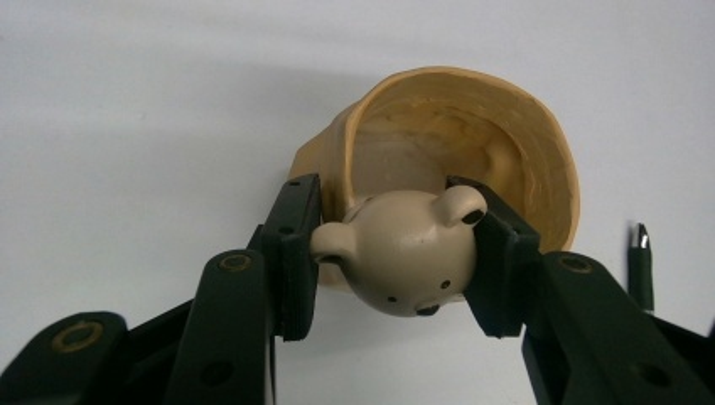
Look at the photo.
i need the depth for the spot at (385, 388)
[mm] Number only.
175
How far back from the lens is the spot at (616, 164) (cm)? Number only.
24.4
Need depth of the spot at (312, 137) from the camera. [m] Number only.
0.177
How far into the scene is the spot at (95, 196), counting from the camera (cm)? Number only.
14.8
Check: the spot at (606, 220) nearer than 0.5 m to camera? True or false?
True
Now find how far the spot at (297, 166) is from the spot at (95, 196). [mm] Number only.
83
